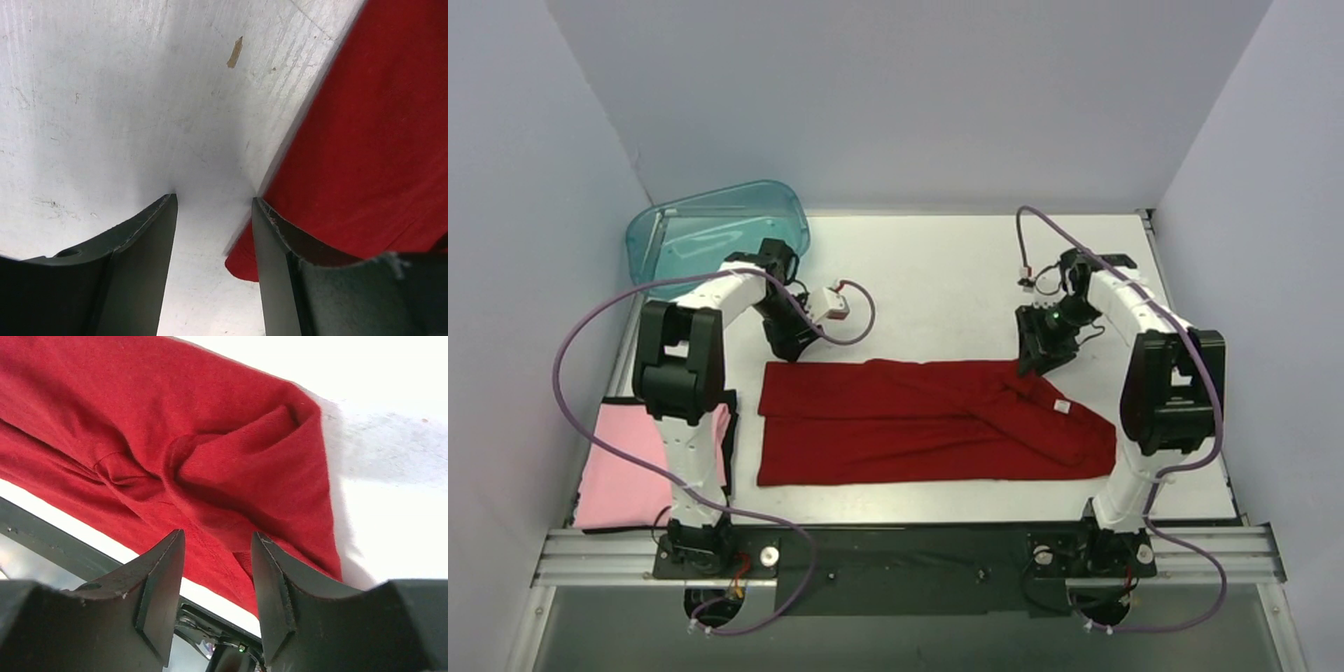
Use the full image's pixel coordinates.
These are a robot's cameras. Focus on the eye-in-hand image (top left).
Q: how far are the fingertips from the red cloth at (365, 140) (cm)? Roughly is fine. 8 cm.
